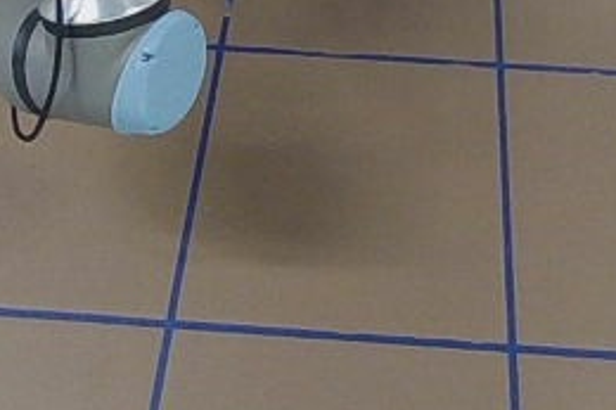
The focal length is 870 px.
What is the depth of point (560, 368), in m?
0.996
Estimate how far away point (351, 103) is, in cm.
120.1
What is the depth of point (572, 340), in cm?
101.4
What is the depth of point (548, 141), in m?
1.168
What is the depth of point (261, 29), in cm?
127.1
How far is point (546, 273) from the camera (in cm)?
105.9
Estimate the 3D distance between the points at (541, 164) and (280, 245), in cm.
35.7
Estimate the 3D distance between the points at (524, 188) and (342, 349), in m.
0.315
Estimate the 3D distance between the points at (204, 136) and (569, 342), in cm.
52.4
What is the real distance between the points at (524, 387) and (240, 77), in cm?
54.8
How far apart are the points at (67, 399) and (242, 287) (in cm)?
22.8
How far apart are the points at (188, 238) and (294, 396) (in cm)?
23.7
